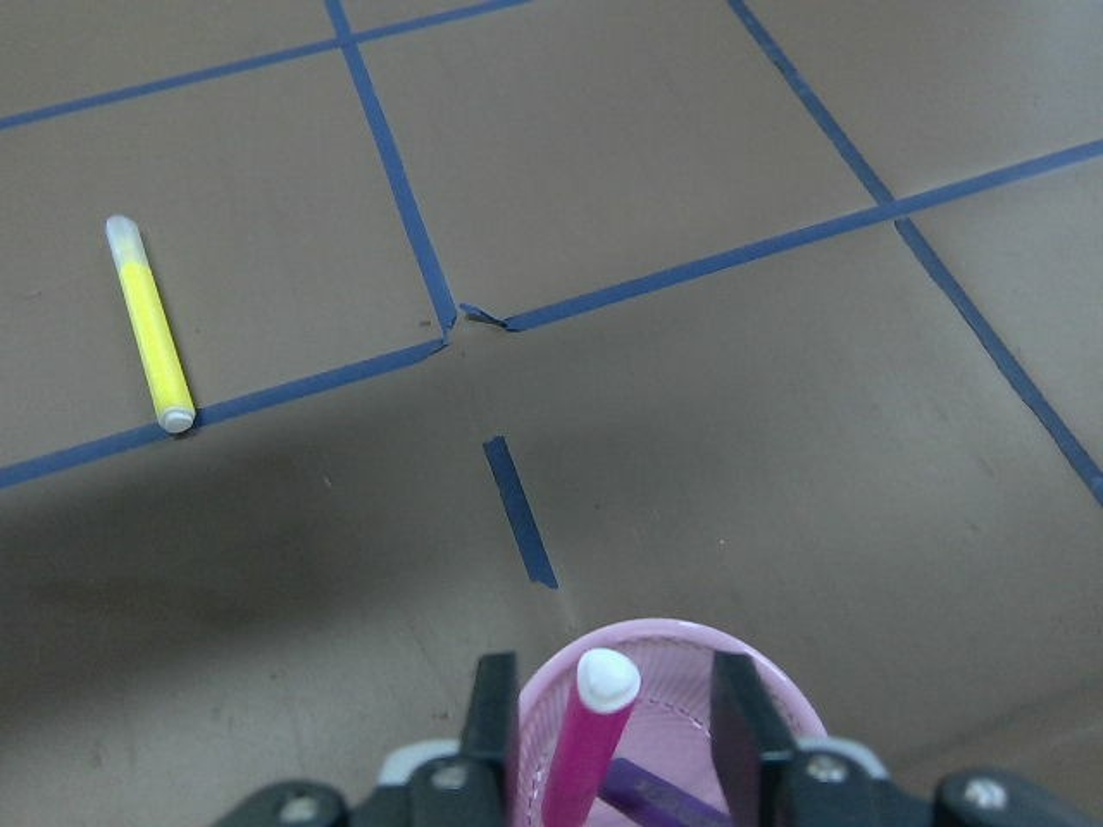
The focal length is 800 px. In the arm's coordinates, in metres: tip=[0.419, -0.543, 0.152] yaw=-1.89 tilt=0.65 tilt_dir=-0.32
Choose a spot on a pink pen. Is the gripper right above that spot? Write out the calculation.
Pink pen: at (607, 688)
Where the gripper would land: (614, 714)
Gap right in the picture ≈ -0.002 m
Gap up in the picture ≈ 0.005 m
Picture right, in the arm's axes = (cos(yaw), sin(yaw)) = (cos(-1.89), sin(-1.89)) = (-0.314, -0.949)
Picture up, in the arm's axes = (-sin(yaw), cos(yaw)) = (0.949, -0.314)
Move = gap right · picture right + gap up · picture up = -0.002 · (-0.314, -0.949) + 0.005 · (0.949, -0.314) = (0.005, 0.000) m
New position = tip + move = (0.419, -0.543) + (0.005, 0.000) = (0.424, -0.543) m
Distance to move = √(0.005² + 0.000²) = 0.005 m
Lined up (within 0.02 m)? 0.005 < 0.02, so yes
